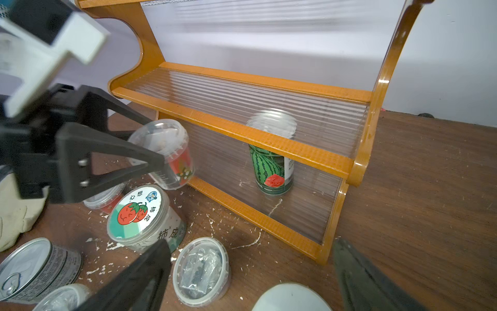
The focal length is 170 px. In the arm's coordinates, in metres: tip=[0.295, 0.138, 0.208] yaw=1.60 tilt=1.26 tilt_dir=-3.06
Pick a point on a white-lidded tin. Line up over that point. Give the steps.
White-lidded tin: pixel (42, 267)
Where the gripper would land: (264, 288)
Offset right in the picture: about -0.315 m
Offset up in the picture: about 0.031 m
Picture right, in the arm's axes = (cos(yaw), sin(yaw)) = (cos(1.60), sin(1.60)) = (-0.029, 1.000)
Picture up, in the arm's axes = (-sin(yaw), cos(yaw)) = (-1.000, -0.029)
Move = offset right * picture right + offset up * picture up = -0.315 * (-0.029, 1.000) + 0.031 * (-1.000, -0.029) = (-0.022, -0.316) m
Goal = tip + move = (0.295, 0.138) + (-0.022, -0.316) = (0.273, -0.178) m
Distance to move = sqrt((-0.022)^2 + (-0.316)^2) = 0.317 m
Lined up to begin with (within 0.02 m)? 0.317 >= 0.02, so no
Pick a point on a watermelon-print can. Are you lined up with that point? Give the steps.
Watermelon-print can: pixel (273, 166)
Where the gripper would land: (264, 288)
Offset right in the picture: about 0.019 m
Offset up in the picture: about 0.138 m
Picture right, in the arm's axes = (cos(yaw), sin(yaw)) = (cos(1.60), sin(1.60)) = (-0.029, 1.000)
Picture up, in the arm's axes = (-sin(yaw), cos(yaw)) = (-1.000, -0.029)
Move = offset right * picture right + offset up * picture up = 0.019 * (-0.029, 1.000) + 0.138 * (-1.000, -0.029) = (-0.139, 0.015) m
Goal = tip + move = (0.295, 0.138) + (-0.139, 0.015) = (0.156, 0.153) m
Distance to move = sqrt((-0.139)^2 + 0.015^2) = 0.140 m
Lined up (within 0.02 m)? 0.140 >= 0.02, so no
